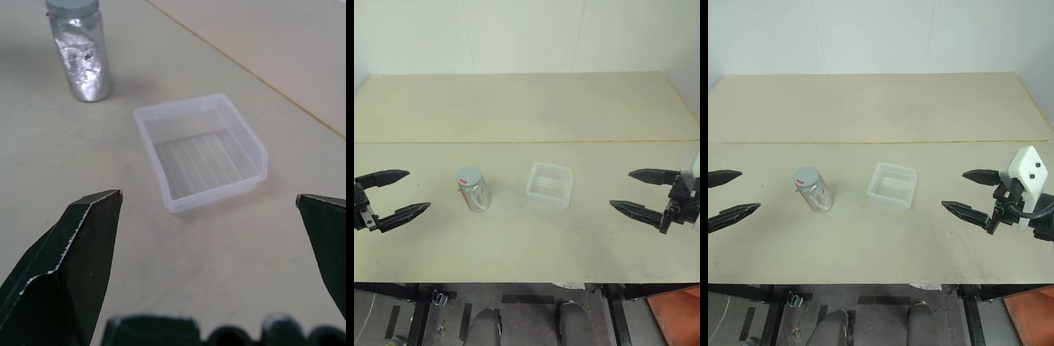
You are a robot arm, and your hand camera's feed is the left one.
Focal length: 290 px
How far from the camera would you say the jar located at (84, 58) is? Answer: I'd estimate 0.308 metres.
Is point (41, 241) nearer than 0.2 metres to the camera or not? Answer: Yes
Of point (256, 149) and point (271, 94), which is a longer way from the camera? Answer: The farther one is point (271, 94).
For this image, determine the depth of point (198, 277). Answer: Approximately 0.219 metres.
